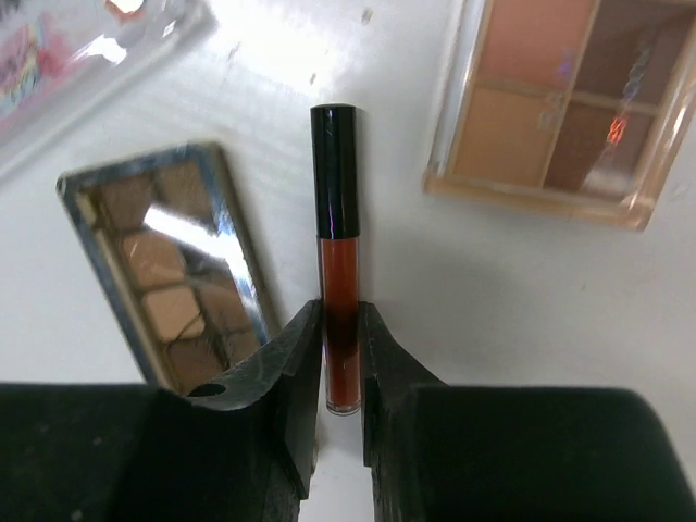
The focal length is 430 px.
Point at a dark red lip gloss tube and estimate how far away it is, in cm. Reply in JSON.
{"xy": [332, 120], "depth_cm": 12.2}
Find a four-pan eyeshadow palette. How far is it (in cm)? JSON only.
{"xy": [567, 109], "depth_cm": 12.4}
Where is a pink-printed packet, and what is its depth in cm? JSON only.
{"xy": [69, 51], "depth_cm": 12.8}
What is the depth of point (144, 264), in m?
0.146
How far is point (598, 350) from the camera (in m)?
0.152
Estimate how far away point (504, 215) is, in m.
0.137
